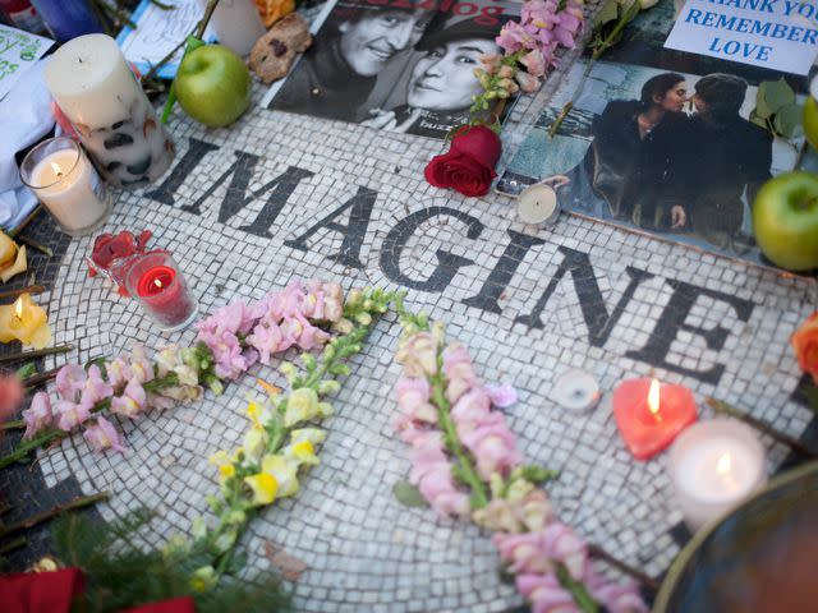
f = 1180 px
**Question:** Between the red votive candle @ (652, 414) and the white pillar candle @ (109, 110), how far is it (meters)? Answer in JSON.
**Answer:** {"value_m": 0.514}

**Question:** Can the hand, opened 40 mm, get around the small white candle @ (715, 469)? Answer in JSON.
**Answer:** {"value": false}

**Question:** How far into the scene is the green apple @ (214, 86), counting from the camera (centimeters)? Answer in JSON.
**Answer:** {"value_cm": 104.1}

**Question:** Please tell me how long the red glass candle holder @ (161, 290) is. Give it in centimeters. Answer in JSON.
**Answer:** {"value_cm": 6.9}

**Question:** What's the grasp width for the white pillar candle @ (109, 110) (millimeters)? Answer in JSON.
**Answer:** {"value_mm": 64}

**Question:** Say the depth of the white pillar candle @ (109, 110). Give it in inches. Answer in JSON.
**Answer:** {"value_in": 39.2}

